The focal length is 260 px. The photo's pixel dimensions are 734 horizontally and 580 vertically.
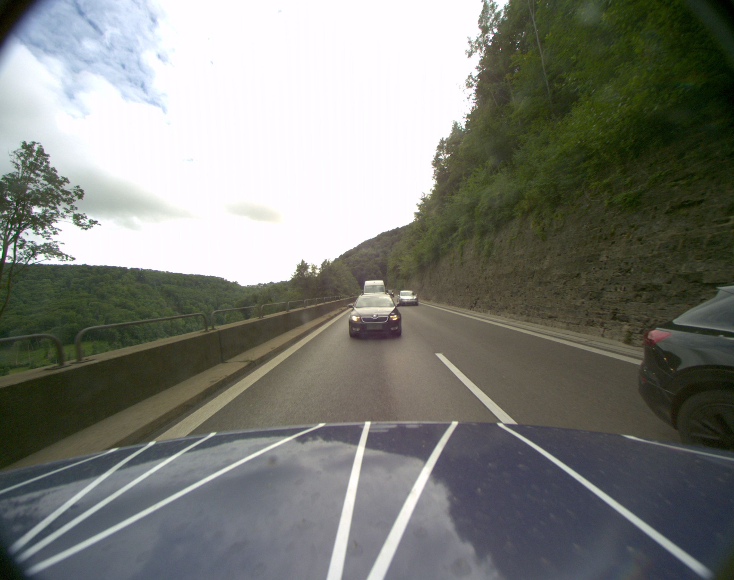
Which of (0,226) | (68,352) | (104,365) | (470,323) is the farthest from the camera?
(0,226)

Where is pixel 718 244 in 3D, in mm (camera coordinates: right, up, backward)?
(6597, 913, -4860)

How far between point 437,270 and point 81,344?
91.0ft

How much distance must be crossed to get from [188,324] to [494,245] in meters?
14.7

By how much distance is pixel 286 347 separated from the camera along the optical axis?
24.7 ft

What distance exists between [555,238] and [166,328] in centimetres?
1187

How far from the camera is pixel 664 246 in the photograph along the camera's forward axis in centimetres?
576

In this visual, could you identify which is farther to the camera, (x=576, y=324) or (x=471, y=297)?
(x=471, y=297)

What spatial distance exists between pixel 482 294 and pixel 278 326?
457 inches

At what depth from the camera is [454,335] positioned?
8942mm

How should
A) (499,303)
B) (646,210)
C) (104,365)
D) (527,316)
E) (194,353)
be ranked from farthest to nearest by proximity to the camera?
(499,303) > (527,316) > (646,210) > (194,353) > (104,365)

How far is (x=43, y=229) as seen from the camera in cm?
2052

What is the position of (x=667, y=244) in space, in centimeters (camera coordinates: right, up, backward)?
(662, 108, -571)

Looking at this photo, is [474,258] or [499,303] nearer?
[499,303]

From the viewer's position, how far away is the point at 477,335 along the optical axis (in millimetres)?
8809

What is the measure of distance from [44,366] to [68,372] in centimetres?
25

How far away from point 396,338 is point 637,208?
289 inches

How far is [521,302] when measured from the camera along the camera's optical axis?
10.8m

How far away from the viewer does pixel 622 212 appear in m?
7.01

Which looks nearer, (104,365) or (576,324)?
(576,324)

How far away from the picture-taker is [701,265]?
16.4 ft

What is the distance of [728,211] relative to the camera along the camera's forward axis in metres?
4.79

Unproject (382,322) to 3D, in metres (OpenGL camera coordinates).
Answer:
(0.52, -1.09, -9.42)
